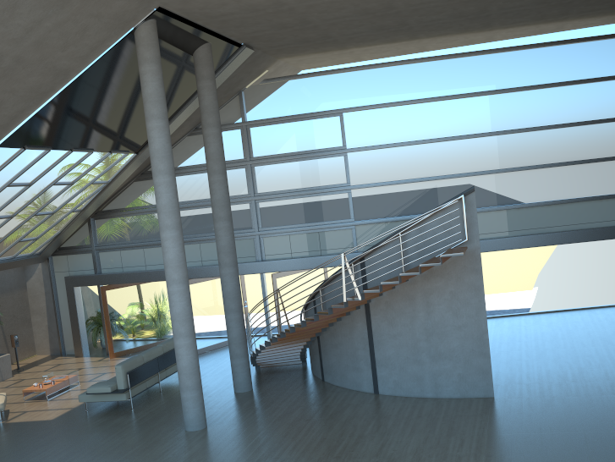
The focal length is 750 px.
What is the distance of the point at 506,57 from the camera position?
17700 mm

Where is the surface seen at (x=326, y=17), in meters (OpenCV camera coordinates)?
(0.36, -4.08, 14.47)

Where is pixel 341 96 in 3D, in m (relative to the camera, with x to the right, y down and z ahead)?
(0.82, -3.24, 18.24)

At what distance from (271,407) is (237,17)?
23.4 ft

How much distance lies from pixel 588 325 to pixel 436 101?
6437mm

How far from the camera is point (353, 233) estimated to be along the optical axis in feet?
60.3

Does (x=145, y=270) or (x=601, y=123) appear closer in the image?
(x=601, y=123)

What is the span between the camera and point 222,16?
13585 mm

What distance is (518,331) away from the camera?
58.4 feet

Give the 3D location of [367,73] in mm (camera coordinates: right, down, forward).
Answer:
(1447, -3786, 18099)

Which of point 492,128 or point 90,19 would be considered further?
point 492,128

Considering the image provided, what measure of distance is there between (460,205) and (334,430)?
428 cm

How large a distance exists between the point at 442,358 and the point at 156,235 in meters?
9.63

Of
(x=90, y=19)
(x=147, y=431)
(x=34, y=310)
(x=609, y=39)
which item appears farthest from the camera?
(x=34, y=310)

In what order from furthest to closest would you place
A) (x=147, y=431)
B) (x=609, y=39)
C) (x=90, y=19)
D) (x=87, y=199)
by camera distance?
(x=87, y=199)
(x=609, y=39)
(x=147, y=431)
(x=90, y=19)

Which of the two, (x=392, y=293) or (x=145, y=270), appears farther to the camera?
(x=145, y=270)

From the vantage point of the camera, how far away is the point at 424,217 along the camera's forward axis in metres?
11.5

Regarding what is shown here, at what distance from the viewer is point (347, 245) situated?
726 inches

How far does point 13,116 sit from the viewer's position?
12849 millimetres

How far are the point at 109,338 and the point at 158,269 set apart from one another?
7.81 feet

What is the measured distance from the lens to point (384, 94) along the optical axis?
59.3 feet

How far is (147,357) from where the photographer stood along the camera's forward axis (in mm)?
15594

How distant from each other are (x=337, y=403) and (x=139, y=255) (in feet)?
28.6
